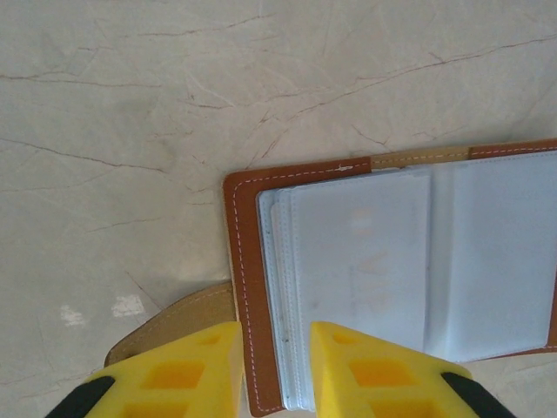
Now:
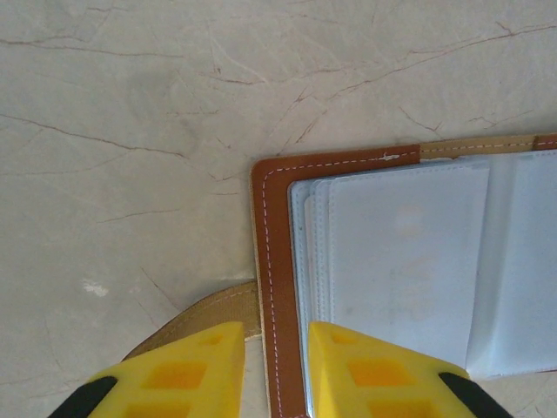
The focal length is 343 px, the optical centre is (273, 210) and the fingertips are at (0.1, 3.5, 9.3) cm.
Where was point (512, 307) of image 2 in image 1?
[462, 298]
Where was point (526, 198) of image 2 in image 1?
[465, 201]
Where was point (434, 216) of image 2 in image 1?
[385, 218]
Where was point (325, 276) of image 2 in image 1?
[291, 274]
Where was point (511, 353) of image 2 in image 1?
[466, 342]
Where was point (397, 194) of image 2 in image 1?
[351, 199]
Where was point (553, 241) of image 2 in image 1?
[492, 238]
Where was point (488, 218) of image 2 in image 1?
[433, 218]
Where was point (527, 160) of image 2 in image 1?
[463, 168]
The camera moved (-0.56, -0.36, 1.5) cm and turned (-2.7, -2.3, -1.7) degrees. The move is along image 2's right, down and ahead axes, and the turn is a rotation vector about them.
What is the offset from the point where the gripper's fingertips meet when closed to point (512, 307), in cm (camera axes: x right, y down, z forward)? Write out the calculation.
Same point in image 1: (462, 298)
Lens distortion: small
Without the rotation = (462, 298) rotated by (2.7, 2.3, 1.7) degrees = (476, 289)
Shift in x = 476 − 512 = -36 px
Pixels from centre = 476 − 273 = 203 px
Depth = (focal length × move right − pixels from centre × move ahead) / shift = (343 × (-0.56) − 203 × 1.5) / (-36) = (-192.08 − 304.5) / (-36) = -496.58 / (-36) = 13.8 cm
Right of the camera = (x − centre x) × depth / focal length = (512 − 273) × 13.8 / 343 = 9.6 cm
Down from the camera = (y − centre y) × depth / focal length = (307 − 210) × 13.8 / 343 = 3.9 cm
From the fingertips = (right, down, depth) − fingertips = (9.6, 3.9, 13.8) − (0.1, 3.5, 9.3) = (9.5, 0.4, 4.5) cm
Is that point where the fingertips would close? no
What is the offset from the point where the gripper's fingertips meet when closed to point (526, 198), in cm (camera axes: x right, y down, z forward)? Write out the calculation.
Same point in image 1: (465, 201)
Lens distortion: small
Without the rotation = (465, 201) rotated by (2.7, 2.3, 1.7) degrees = (484, 190)
Shift in x = 484 − 526 = -42 px
Pixels from centre = 484 − 273 = 211 px
Depth = (focal length × move right − pixels from centre × move ahead) / shift = (343 × (-0.56) − 211 × 1.5) / (-42) = (-192.08 − 316.5) / (-42) = -508.58 / (-42) = 12.1 cm
Right of the camera = (x − centre x) × depth / focal length = (526 − 273) × 12.1 / 343 = 8.9 cm
Down from the camera = (y − centre y) × depth / focal length = (198 − 210) × 12.1 / 343 = -0.4 cm
From the fingertips = (right, down, depth) − fingertips = (8.9, -0.4, 12.1) − (0.1, 3.5, 9.3) = (8.8, -3.9, 2.8) cm
Is that point where the fingertips would close? no
